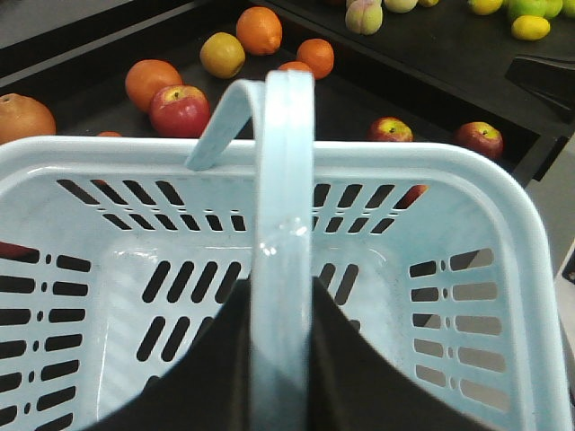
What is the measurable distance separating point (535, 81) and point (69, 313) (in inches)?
16.94

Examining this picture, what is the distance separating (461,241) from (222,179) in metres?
0.14

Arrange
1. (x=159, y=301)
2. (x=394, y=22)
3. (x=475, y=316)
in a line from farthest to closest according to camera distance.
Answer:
(x=394, y=22) > (x=159, y=301) > (x=475, y=316)

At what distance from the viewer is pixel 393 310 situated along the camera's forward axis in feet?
1.06

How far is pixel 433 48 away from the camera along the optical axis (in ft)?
3.19

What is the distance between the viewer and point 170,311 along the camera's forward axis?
1.068 ft

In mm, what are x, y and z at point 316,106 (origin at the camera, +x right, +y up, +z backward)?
(70, 166, -805)

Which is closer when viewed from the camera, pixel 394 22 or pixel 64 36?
pixel 64 36

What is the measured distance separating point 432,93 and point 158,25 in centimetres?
52.6

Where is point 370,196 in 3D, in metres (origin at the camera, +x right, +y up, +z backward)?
(0.052, 0.001, -0.250)

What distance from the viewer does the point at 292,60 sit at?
2.992ft

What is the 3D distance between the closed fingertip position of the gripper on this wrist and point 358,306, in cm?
21.9

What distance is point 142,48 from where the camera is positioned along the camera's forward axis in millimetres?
853

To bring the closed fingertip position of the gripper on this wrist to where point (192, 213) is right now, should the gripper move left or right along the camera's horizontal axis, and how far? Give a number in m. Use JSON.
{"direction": "left", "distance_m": 0.055}

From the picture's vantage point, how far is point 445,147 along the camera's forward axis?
21.3cm

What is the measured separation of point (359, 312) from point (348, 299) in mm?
12

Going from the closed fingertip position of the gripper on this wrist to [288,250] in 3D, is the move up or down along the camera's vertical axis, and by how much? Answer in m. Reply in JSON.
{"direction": "up", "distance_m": 0.019}

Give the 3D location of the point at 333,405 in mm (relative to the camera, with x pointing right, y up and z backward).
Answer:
(8, -31, -67)

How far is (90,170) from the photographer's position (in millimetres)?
220

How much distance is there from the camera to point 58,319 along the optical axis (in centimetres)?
28.7

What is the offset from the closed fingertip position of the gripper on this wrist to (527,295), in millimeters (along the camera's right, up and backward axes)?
(108, -12, -74)

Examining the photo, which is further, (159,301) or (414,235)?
(159,301)

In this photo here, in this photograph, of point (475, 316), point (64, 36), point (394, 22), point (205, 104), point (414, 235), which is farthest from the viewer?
point (394, 22)

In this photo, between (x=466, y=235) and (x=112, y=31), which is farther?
(x=112, y=31)

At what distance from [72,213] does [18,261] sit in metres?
0.04

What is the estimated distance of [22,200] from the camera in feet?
0.75

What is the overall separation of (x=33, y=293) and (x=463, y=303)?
24.3 centimetres
